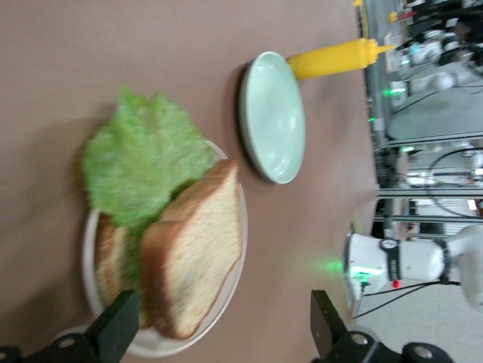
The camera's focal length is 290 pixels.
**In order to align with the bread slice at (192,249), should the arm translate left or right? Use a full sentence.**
Horizontally, the bread slice at (192,249) is offset from the gripper to the left.

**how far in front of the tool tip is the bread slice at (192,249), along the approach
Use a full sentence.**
Looking down the gripper's axis, the fingertips are behind the bread slice at (192,249) by 58 millimeters.

